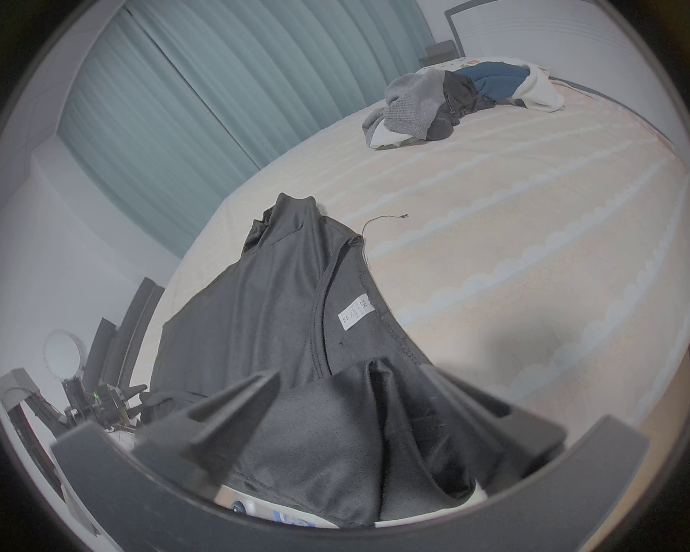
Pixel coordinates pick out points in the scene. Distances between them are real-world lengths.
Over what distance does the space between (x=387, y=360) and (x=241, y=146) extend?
1.740 meters

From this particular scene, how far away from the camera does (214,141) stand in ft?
3.583

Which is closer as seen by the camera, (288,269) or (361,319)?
(361,319)

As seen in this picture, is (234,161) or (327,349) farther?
(234,161)

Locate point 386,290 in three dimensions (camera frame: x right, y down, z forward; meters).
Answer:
(0.037, 0.013, 0.161)

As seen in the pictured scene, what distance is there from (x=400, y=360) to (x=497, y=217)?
15.8cm

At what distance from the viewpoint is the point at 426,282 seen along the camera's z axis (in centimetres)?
14.7

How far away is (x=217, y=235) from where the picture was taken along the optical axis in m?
0.595

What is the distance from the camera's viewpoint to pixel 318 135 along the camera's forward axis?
858 mm

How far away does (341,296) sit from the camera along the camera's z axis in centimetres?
17.6

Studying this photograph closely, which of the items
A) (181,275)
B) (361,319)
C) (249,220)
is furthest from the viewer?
(181,275)

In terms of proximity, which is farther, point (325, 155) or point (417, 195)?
point (325, 155)

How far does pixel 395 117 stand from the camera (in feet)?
0.865

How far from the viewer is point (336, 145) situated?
20.39 inches

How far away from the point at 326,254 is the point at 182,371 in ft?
1.070

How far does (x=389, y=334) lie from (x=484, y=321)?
6.9cm

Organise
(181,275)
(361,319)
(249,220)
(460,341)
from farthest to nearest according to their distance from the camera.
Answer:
1. (181,275)
2. (249,220)
3. (361,319)
4. (460,341)

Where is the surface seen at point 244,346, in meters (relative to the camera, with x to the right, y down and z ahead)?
(-0.122, 0.085, 0.201)

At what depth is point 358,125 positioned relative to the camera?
0.587m

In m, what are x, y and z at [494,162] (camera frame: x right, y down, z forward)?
(0.197, -0.149, 0.179)

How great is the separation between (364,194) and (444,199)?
0.118 metres

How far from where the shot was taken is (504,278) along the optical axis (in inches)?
4.50

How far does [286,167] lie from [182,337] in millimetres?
694
